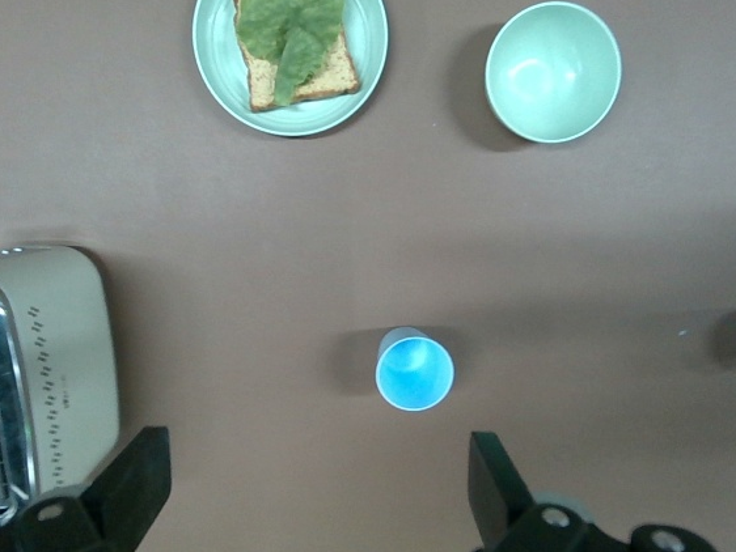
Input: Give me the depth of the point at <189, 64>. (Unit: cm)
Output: It's about 53.2 cm away.
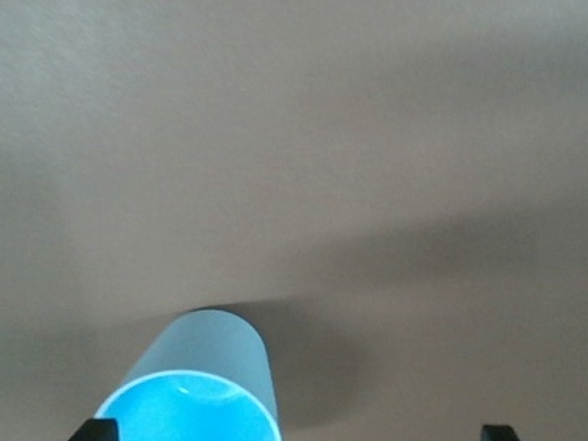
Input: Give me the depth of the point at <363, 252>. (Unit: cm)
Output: It's about 31.0 cm away.
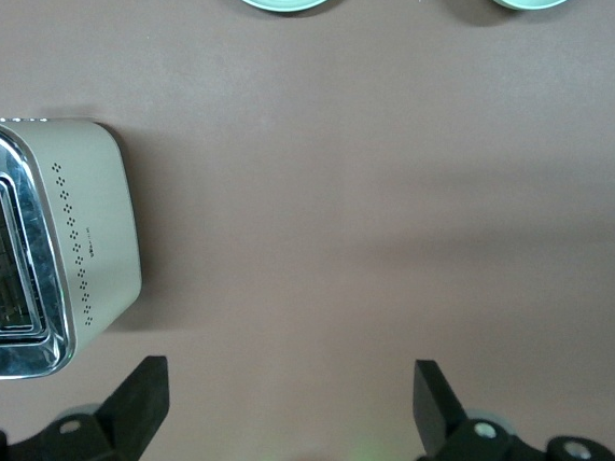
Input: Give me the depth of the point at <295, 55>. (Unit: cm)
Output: It's about 49.6 cm away.
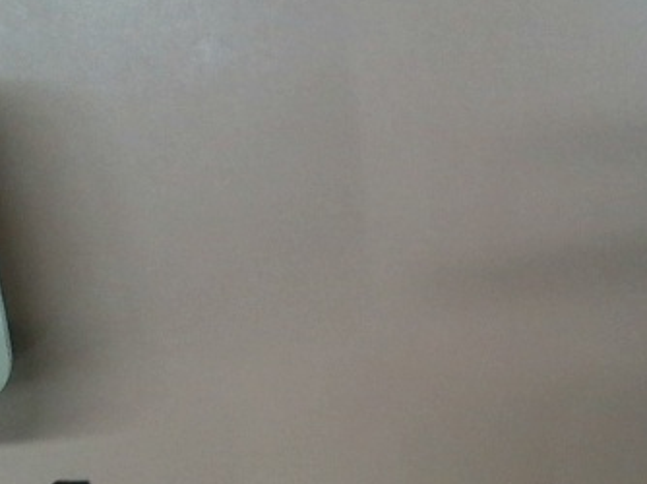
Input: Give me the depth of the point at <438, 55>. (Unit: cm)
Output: It's about 50.5 cm away.
